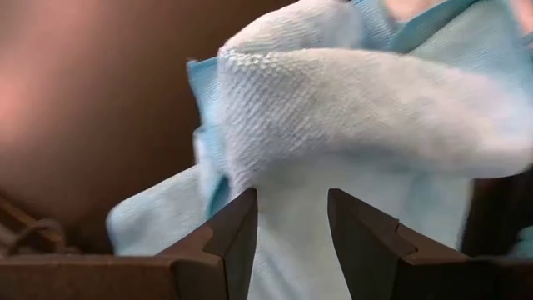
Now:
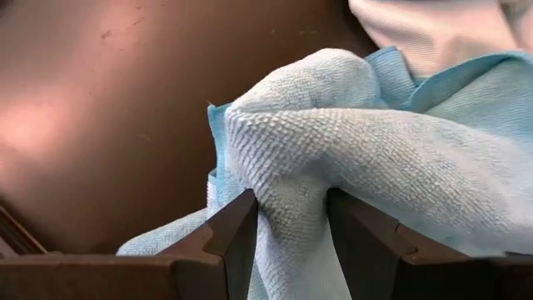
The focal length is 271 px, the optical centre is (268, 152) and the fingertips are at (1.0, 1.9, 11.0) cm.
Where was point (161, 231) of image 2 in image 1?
[153, 190]
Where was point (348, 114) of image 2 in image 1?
[336, 56]
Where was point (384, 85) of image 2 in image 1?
[365, 31]
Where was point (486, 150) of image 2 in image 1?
[461, 87]
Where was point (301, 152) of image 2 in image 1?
[290, 96]
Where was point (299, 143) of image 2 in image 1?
[288, 87]
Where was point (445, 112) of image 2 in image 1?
[423, 55]
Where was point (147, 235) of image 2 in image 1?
[139, 195]
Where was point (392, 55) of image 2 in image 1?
[371, 1]
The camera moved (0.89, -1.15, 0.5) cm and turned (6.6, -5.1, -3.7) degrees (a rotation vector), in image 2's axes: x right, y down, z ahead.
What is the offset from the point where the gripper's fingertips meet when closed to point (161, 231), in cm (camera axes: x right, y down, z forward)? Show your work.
Same point in image 1: (153, 190)
Lens distortion: small
Corrected for the turn = (153, 190) rotated by (-6.6, 5.1, 3.7) degrees = (175, 214)
Shift in y = 214 − 231 = -17 px
Pixels from centre = 214 − 152 = 62 px
Depth = (focal length × move down − pixels from centre × move ahead) / shift = (271 × (-1.15) − 62 × 0.5) / (-17) = (-311.65 − 31) / (-17) = -342.65 / (-17) = 20.2 cm
Right of the camera = (x − centre x) × depth / focal length = (161 − 268) × 20.2 / 271 = -8.0 cm
Down from the camera = (y − centre y) × depth / focal length = (231 − 152) × 20.2 / 271 = 5.9 cm
From the fingertips = (right, down, depth) − fingertips = (-8.0, 5.9, 20.2) − (1.0, 1.9, 11.0) = (-9.0, 4.0, 9.2) cm
Would the fingertips close on that exact spot? no
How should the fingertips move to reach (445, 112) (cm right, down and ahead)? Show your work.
Same point in image 1: (423, 55)
Lens distortion: small
Corrected for the turn = (423, 55) rotated by (-6.6, 5.1, 3.7) degrees = (456, 96)
Shift in y = 96 − 112 = -16 px
Pixels from centre = 96 − 152 = -56 px
Depth = (focal length × move down − pixels from centre × move ahead) / shift = (271 × (-1.15) − (-56) × 0.5) / (-16) = (-311.65 − (-28)) / (-16) = -283.65 / (-16) = 17.7 cm
Right of the camera = (x − centre x) × depth / focal length = (445 − 268) × 17.7 / 271 = 11.6 cm
Down from the camera = (y − centre y) × depth / focal length = (112 − 152) × 17.7 / 271 = -2.6 cm
From the fingertips = (right, down, depth) − fingertips = (11.6, -2.6, 17.7) − (1.0, 1.9, 11.0) = (10.6, -4.5, 6.7) cm
Would the fingertips close on that exact spot? no
